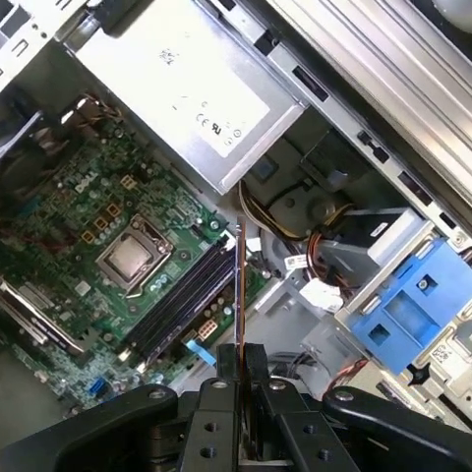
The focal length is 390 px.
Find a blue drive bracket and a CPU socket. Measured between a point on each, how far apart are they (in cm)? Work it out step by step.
Blue drive bracket: at (430, 289), depth ≈ 24.5 cm
CPU socket: at (140, 250), depth ≈ 38.8 cm
Offset across the image ≈ 21.0 cm
Depth offset = 38.8 - 24.5 = 14.3 cm
Total distance = √(offset across the image² + depth offset²) = √(21.0² + 14.3²) = 25.4 cm
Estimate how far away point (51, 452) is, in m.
0.08
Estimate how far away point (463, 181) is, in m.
0.41
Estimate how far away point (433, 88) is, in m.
0.40
